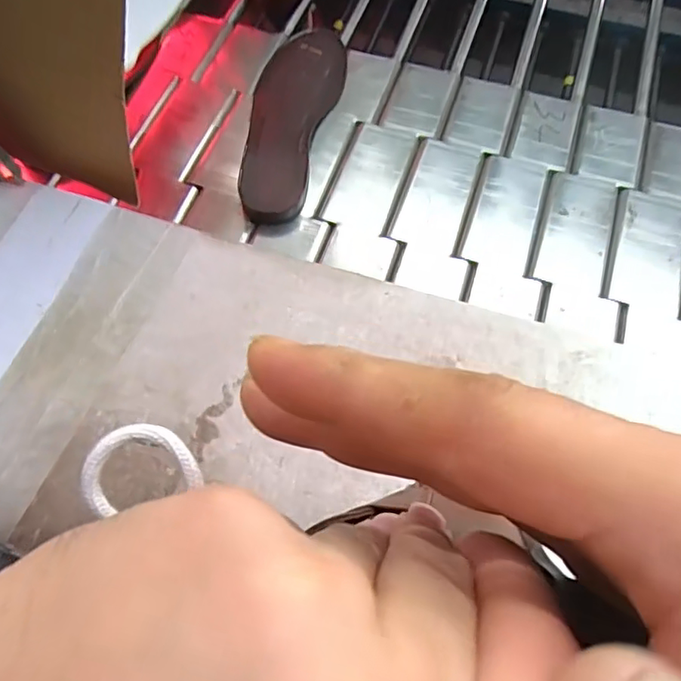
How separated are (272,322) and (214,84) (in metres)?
0.329

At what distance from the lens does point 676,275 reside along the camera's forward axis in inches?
18.90

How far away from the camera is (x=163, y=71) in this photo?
0.580 m

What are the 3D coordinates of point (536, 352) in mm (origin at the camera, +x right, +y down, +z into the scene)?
(134, 9, 384)

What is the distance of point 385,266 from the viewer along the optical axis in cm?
48.0

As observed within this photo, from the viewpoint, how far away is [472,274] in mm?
480

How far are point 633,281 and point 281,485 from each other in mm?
344

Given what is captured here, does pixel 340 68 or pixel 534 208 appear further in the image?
pixel 340 68

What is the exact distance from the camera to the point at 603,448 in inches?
3.52

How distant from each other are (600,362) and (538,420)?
1.058ft

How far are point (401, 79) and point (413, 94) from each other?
2.7 centimetres

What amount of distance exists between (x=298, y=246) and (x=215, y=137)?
0.151 meters

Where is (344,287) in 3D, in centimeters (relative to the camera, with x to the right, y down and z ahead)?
(0.3, -3.9, 41.1)

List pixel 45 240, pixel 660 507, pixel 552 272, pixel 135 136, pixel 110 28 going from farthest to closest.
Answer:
pixel 135 136
pixel 552 272
pixel 45 240
pixel 110 28
pixel 660 507

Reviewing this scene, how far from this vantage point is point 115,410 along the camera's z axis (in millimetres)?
365

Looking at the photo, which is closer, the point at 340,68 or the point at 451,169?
the point at 451,169

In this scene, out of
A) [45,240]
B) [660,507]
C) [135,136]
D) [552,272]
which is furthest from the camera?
[135,136]

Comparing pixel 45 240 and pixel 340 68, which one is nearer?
pixel 45 240

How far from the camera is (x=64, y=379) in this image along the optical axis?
368 mm

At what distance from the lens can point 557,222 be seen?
19.78 inches

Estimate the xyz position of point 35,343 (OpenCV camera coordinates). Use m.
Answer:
(-0.207, 0.002, 0.382)

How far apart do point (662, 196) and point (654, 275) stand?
0.299ft

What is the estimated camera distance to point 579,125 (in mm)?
554
